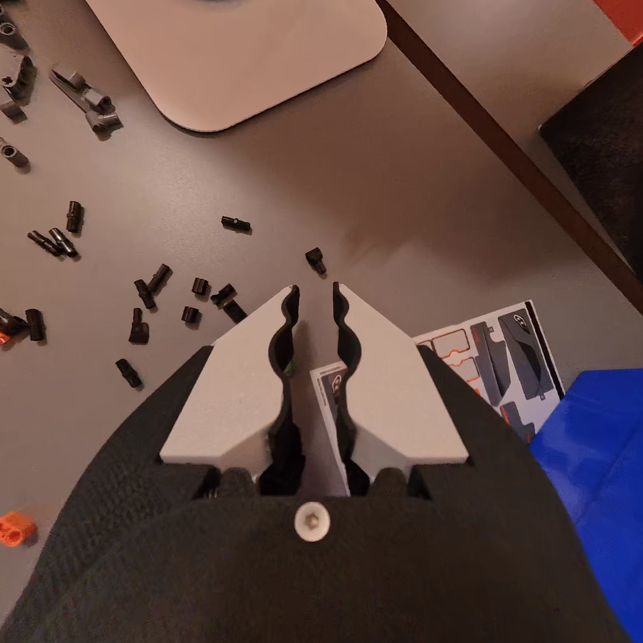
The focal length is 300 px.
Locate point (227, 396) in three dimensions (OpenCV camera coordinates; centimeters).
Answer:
(-2.4, 1.9, 7.6)

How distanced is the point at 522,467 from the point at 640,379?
16.8cm

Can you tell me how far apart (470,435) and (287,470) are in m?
0.124

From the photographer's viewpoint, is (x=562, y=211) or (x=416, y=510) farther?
(x=562, y=211)

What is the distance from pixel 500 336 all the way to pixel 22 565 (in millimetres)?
286

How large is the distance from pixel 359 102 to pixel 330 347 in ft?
0.546

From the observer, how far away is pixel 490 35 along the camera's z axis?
0.225 metres

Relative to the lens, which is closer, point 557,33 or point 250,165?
point 250,165

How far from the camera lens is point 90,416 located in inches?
5.97

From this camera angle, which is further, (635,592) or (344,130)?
(344,130)

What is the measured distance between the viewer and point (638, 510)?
0.401 ft

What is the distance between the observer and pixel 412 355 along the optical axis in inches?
3.60

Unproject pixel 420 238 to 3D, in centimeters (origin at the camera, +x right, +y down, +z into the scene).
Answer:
(6.5, -5.5, 19.7)

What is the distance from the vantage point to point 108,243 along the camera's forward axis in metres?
0.162

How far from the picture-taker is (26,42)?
163 mm

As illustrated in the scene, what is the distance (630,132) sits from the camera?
0.602 ft

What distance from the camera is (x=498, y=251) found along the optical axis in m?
0.206
